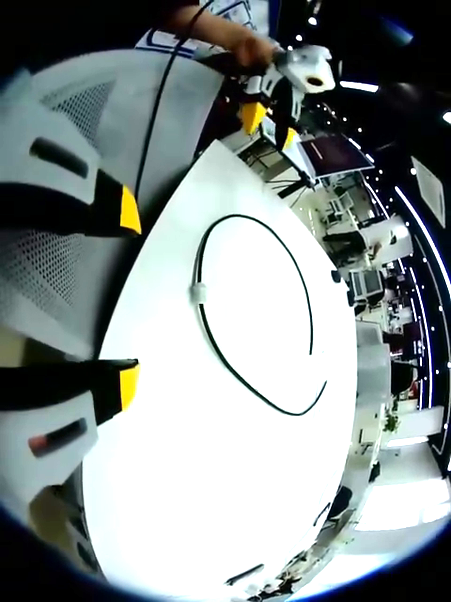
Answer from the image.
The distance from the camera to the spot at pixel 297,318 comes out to 50.4 cm.
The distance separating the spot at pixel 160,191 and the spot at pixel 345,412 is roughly 103.9 cm.
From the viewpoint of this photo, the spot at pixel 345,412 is 67.3 cm away.
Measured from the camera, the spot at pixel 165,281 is 27.9 cm away.
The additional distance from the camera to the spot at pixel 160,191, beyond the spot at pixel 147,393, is 9.4 cm.
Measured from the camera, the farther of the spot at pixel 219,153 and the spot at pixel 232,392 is the spot at pixel 219,153.
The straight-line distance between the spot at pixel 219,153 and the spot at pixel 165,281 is 45.9 cm.
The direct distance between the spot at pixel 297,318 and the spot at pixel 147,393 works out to 41.6 cm.
